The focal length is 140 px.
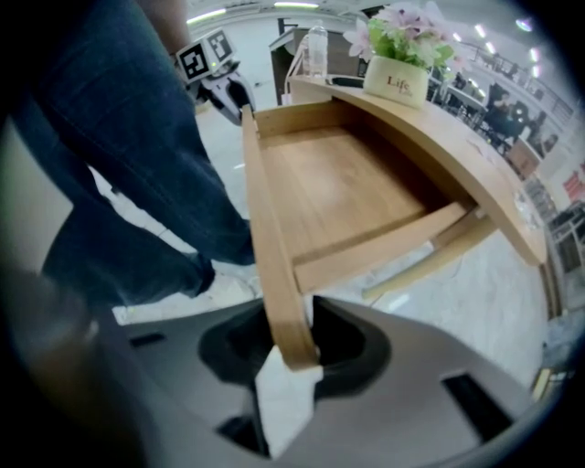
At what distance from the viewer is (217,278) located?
437mm

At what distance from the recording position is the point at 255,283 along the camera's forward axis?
0.486m

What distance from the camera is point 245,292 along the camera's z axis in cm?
44.2
